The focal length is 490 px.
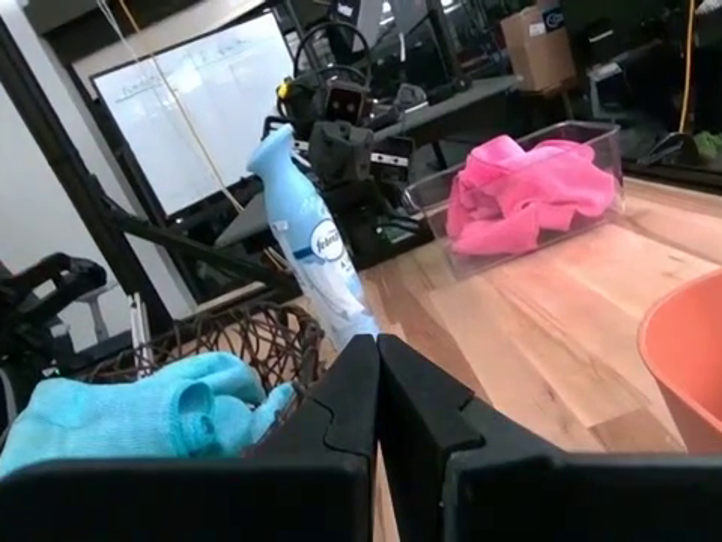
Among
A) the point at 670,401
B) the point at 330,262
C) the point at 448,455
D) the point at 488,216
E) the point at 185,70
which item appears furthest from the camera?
the point at 185,70

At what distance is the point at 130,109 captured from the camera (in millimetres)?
2838

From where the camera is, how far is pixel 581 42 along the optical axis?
2251 millimetres

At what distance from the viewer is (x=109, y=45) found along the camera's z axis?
3.131 meters

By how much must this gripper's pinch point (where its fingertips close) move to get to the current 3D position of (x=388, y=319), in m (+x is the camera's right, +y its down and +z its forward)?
(0.028, 0.038, 0.469)

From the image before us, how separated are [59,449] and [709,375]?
0.370 metres

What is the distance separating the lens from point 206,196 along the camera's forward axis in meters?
3.051

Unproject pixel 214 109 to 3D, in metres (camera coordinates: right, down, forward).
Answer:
(-0.885, -0.973, 2.897)

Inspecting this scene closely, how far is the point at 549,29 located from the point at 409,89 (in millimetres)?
1312

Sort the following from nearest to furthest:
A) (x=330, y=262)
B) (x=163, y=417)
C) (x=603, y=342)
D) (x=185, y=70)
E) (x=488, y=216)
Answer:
(x=163, y=417)
(x=603, y=342)
(x=330, y=262)
(x=488, y=216)
(x=185, y=70)

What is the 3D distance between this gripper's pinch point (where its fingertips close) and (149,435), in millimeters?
249

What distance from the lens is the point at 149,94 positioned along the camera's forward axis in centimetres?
282.6

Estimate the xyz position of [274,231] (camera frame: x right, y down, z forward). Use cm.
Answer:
(-8.6, -4.0, 48.2)

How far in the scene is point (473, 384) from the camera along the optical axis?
1.343 feet

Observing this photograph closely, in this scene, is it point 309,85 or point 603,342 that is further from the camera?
point 309,85

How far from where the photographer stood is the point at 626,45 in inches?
90.45

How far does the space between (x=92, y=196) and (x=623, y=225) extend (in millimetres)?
710

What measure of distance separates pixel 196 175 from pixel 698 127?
303.7 cm

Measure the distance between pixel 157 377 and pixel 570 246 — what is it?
45.7cm

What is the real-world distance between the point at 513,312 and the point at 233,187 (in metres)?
2.801

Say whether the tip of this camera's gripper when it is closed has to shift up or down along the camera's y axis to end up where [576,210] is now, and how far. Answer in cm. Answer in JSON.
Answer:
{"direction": "up", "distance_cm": 9.0}

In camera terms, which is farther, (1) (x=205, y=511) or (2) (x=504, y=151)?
(2) (x=504, y=151)

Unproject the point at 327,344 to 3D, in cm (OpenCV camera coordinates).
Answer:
(-4.0, 8.4, 56.3)

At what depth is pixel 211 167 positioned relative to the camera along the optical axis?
300.1 cm

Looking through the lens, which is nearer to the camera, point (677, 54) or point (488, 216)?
point (488, 216)

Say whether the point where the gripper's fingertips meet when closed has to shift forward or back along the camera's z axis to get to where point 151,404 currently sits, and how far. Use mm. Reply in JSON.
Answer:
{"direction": "forward", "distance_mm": 199}

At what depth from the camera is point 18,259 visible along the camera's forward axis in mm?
2666
